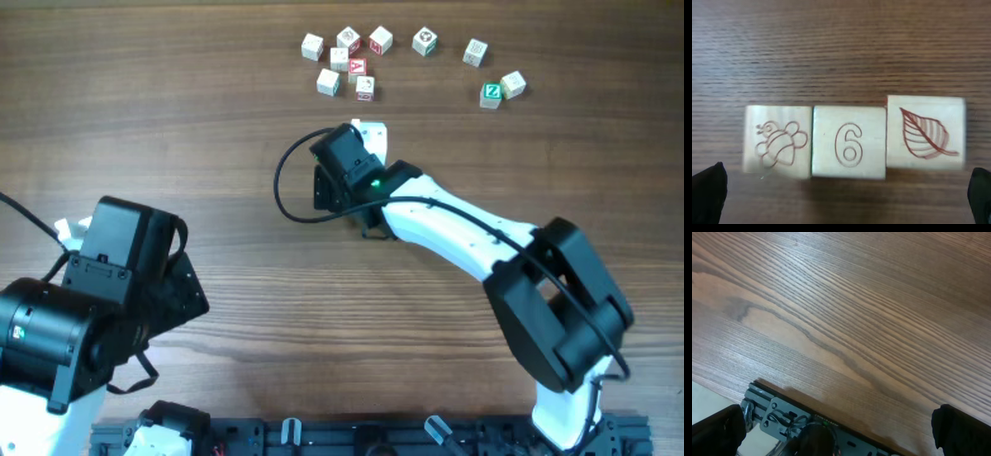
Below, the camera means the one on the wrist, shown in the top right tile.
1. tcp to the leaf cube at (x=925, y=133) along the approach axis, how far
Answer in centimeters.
1.1cm
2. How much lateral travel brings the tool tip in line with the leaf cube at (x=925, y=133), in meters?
0.031m right
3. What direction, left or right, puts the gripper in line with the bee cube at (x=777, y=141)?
Left
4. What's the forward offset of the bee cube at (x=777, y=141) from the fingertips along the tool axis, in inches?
0.6in
